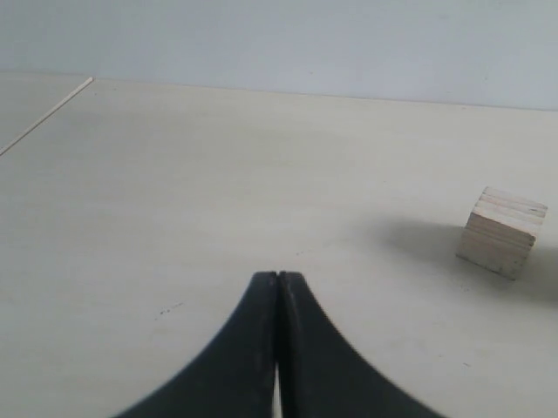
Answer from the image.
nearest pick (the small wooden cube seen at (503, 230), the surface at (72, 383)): The surface at (72, 383).
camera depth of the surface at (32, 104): 60.6 cm.
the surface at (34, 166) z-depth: 47.9 cm.
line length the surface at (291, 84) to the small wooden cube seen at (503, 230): 40.6 cm.
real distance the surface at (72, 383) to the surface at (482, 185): 42.7 cm.
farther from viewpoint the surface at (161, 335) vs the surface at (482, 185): The surface at (482, 185).
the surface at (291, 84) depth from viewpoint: 66.3 cm.
